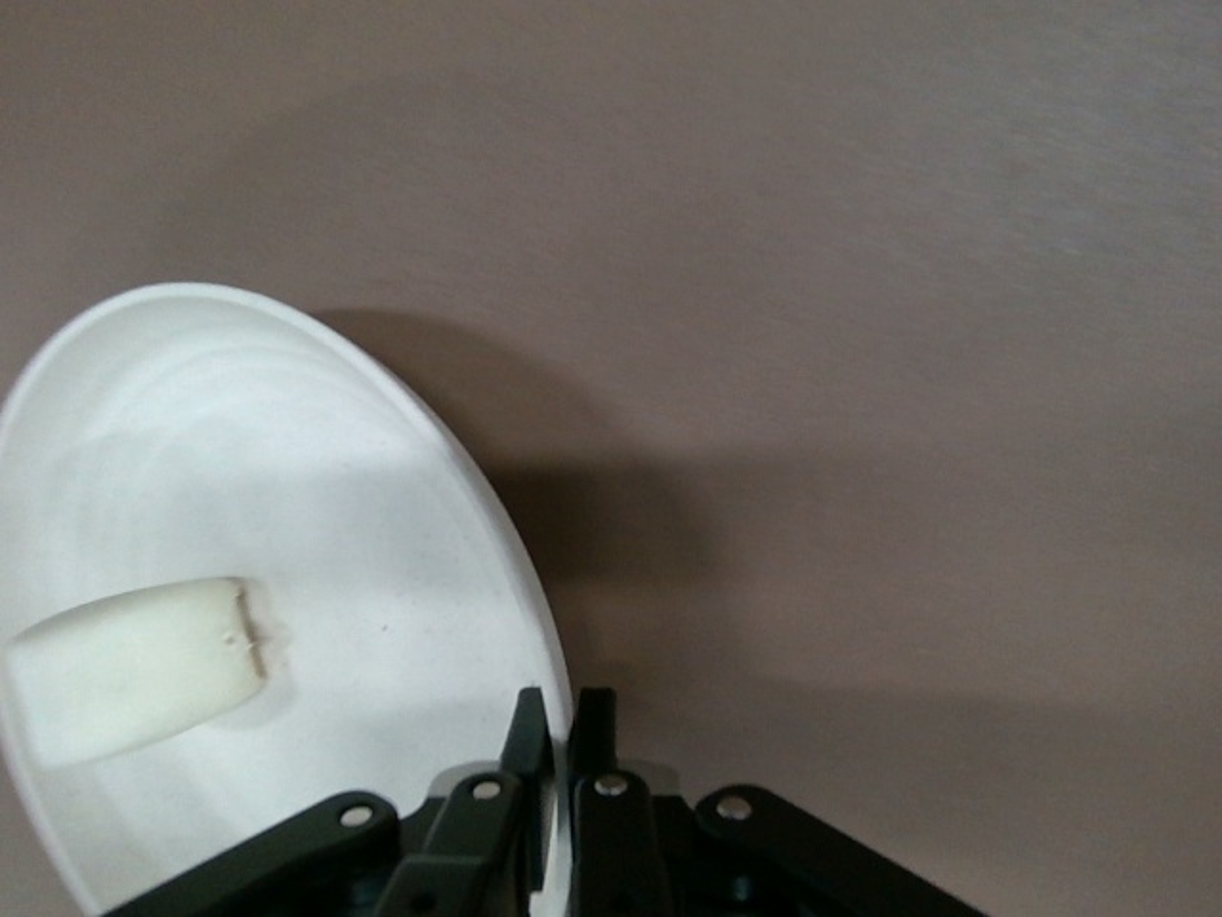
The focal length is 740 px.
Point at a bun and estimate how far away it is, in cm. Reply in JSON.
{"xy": [144, 665], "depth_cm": 17.9}
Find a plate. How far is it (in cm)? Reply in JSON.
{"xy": [289, 497], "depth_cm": 17.8}
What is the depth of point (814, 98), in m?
0.15
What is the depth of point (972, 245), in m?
0.15
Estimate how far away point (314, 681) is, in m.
0.19
